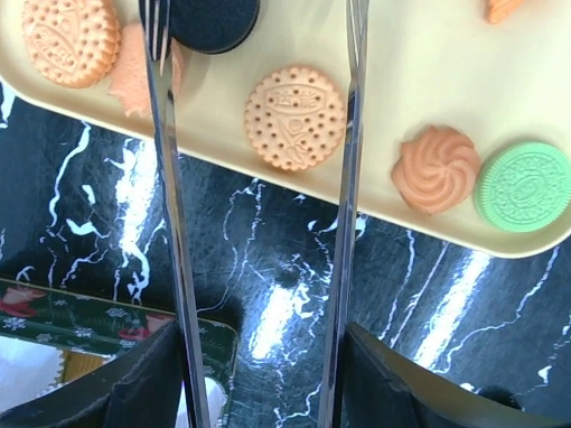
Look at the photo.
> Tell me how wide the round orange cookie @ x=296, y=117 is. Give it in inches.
1.9 in.
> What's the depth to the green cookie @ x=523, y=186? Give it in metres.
0.212 m.
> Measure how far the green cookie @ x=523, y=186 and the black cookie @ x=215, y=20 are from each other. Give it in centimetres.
16.3 cm.
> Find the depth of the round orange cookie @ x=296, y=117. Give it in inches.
8.1 in.
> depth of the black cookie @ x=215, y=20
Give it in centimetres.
18.4 cm.
